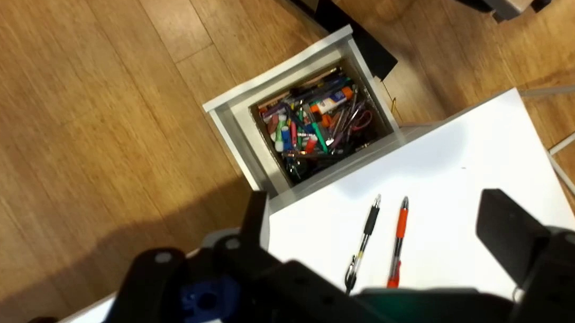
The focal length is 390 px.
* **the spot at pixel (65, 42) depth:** 119.5cm.
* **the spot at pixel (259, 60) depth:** 121.2cm.
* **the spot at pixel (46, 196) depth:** 123.3cm.
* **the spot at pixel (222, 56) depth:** 120.7cm.
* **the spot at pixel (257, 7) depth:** 120.1cm.
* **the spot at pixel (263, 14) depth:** 120.3cm.
